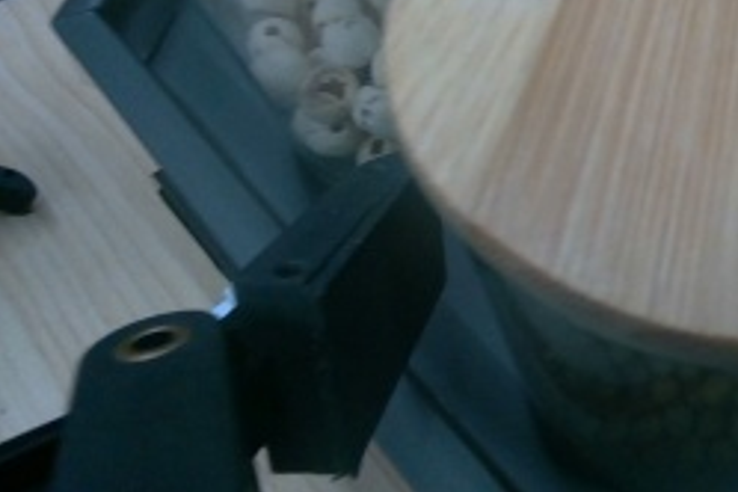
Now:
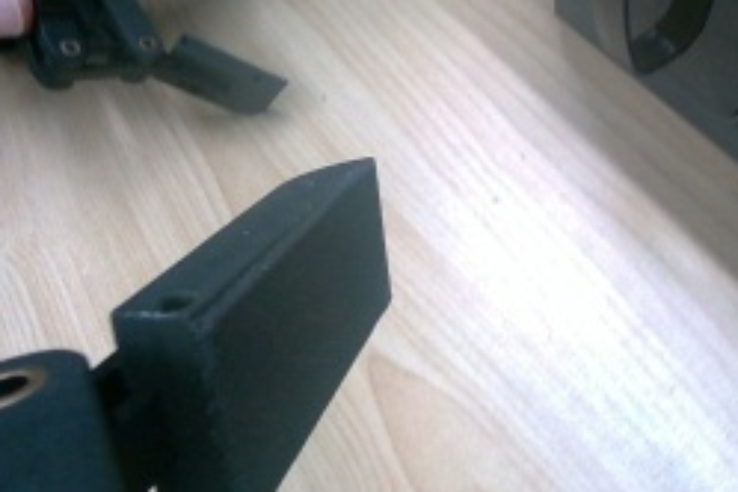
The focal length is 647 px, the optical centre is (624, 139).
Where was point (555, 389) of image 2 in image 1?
out of view
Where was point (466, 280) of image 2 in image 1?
out of view
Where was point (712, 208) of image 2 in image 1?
out of view
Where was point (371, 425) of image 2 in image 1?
out of view
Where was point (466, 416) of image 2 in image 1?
out of view
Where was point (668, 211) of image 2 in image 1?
out of view
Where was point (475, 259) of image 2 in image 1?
out of view
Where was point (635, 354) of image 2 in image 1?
out of view
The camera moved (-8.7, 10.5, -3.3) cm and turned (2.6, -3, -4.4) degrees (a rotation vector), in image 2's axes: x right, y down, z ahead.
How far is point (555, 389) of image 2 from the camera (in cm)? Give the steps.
Match in image 1: out of view, so can't triangulate
Depth by eye ≈ 17.3 cm
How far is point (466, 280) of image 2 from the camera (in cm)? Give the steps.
Match in image 1: out of view, so can't triangulate
Depth by eye ≈ 19.6 cm
